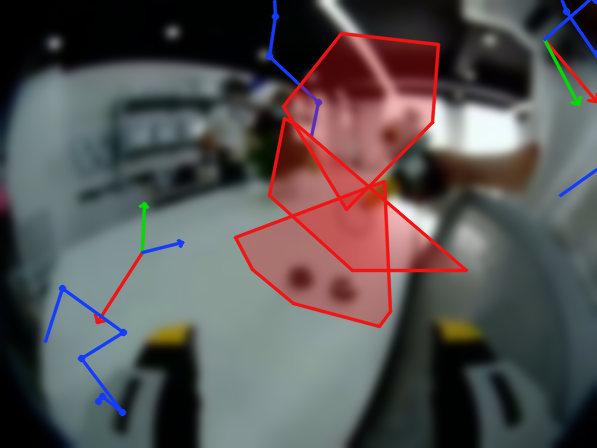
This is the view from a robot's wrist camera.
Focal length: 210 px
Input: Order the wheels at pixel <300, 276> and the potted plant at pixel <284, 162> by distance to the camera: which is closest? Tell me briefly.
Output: The wheels is closer to the camera.
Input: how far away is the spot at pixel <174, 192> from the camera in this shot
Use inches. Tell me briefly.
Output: About 79.2 inches from the camera.
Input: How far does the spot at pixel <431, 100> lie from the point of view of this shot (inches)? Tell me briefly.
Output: The depth is 145.1 inches.
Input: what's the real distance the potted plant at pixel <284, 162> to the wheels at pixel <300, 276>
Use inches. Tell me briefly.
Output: I get 27.4 inches.
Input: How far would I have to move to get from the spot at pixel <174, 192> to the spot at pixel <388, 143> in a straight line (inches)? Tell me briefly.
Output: About 91.0 inches, straight-line.
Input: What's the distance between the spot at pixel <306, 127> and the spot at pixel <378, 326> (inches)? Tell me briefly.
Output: roughly 177.4 inches
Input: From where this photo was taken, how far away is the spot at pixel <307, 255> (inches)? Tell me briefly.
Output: 17.6 inches from the camera.
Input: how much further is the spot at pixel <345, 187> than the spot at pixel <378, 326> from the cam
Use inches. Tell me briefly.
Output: Close to 36.6 inches.
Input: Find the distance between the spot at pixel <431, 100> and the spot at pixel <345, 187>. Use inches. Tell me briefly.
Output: My estimate is 190.4 inches.
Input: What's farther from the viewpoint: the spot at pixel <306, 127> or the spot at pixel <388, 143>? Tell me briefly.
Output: The spot at pixel <306, 127> is further away.
